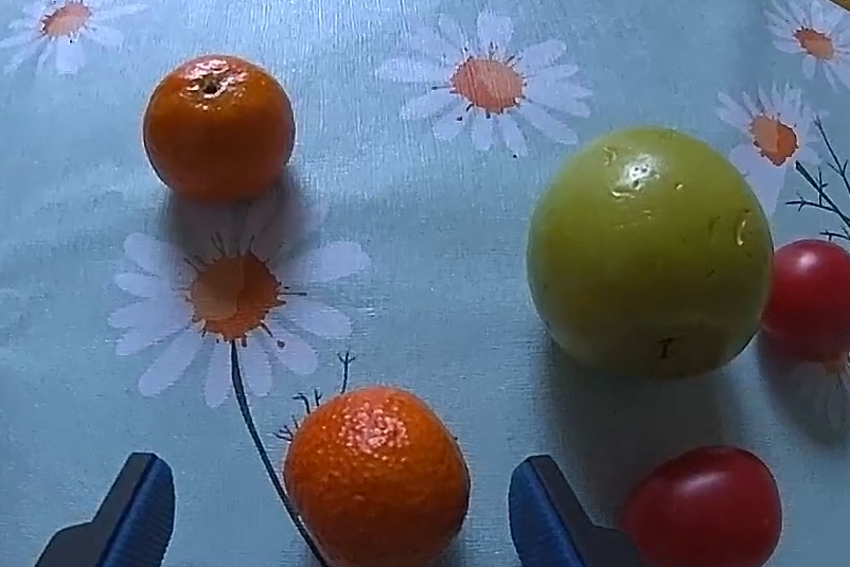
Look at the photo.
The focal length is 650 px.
- If you slide a card upward over the picture from the bottom, which of the small mandarin at (375, 481) or the large green fruit at (649, 250) disappears sooner?
= the small mandarin
- Which way, left or right in the camera's view, would the large green fruit at (649, 250) move if kicked on the side turned toward the small mandarin at (375, 481)?
= right
- If the picture were rotated 90 degrees clockwise, would the small mandarin at (375, 481) appear above or below the large green fruit at (649, 250)?
= above
